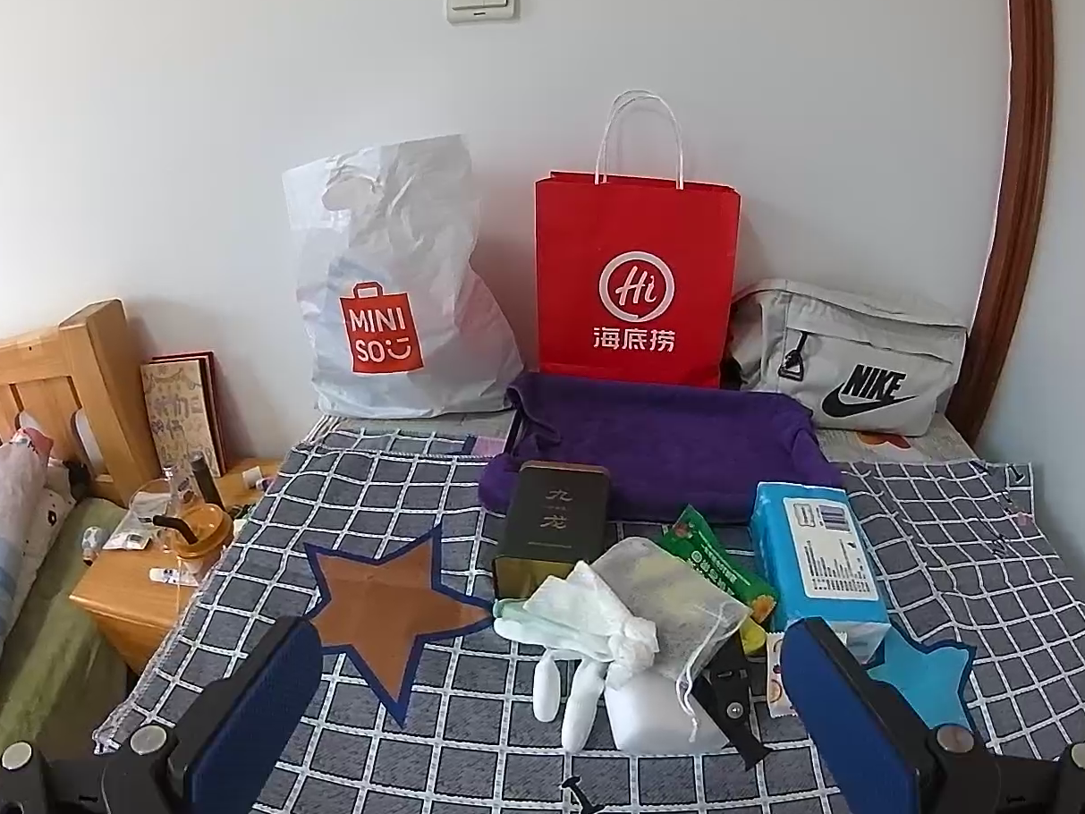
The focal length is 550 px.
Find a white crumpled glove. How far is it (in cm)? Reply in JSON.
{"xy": [579, 613], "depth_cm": 34.2}
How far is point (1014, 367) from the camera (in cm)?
63.6
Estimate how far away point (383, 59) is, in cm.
53.7
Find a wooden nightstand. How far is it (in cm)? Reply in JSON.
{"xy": [140, 595], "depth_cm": 60.1}
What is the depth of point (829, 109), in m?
0.55
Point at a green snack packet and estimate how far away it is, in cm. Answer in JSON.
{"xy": [708, 555], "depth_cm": 43.0}
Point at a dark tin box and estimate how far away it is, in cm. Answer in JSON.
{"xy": [552, 523], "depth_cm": 41.2}
